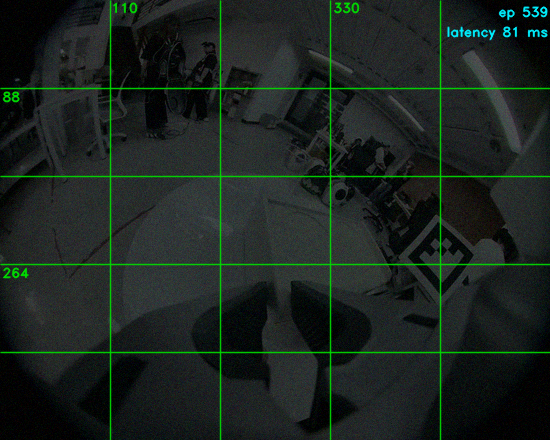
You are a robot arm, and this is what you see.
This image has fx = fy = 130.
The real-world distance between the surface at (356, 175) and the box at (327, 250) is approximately 3.1 m.
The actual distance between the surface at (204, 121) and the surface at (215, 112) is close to 1.1 m.
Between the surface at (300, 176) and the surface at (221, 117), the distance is 2.5 m.
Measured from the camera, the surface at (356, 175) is 2.5 m away.
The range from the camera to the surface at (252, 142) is 2.2 m.
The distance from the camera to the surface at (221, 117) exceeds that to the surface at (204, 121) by 0.5 m.
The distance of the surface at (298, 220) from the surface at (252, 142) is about 2.6 m.
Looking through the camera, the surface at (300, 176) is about 2.1 m away.
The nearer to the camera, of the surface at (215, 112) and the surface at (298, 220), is the surface at (298, 220).
